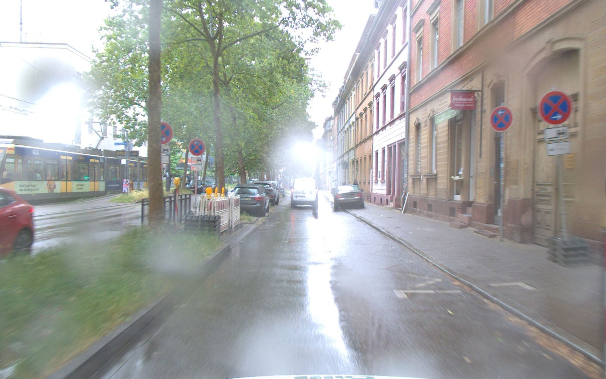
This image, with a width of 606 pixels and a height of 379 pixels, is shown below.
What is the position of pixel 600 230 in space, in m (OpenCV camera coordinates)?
(5.02, 0.72, 8.74)

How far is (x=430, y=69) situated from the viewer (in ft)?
68.0

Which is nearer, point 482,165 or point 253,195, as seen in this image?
point 482,165

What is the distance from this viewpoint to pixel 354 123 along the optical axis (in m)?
50.0

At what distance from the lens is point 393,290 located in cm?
753

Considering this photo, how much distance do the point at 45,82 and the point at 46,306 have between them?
4868 centimetres

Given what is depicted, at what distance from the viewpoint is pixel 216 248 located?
1101 cm

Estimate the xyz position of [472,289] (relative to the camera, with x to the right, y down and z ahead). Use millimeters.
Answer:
(2496, 1484, 7742)

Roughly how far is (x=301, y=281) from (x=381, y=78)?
88.4 feet

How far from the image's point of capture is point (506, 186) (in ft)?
41.9

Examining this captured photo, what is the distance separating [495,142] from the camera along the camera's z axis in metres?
14.0

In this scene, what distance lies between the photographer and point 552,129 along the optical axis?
9043 millimetres

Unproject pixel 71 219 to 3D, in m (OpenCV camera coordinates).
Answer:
(-8.87, 1.17, 19.12)

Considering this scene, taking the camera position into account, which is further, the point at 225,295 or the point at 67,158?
the point at 67,158

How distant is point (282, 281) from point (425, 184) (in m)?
14.2

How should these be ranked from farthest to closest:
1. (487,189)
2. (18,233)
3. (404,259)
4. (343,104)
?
(343,104) > (487,189) > (404,259) > (18,233)

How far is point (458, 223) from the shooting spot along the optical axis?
15.3 meters

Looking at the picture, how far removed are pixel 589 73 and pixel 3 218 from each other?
10.4 metres

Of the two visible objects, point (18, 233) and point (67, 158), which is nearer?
point (18, 233)

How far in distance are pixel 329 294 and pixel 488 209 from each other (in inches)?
328

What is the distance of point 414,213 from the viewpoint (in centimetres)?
2219

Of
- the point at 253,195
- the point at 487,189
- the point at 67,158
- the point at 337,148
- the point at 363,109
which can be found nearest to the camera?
the point at 487,189

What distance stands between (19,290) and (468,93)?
12.5 metres
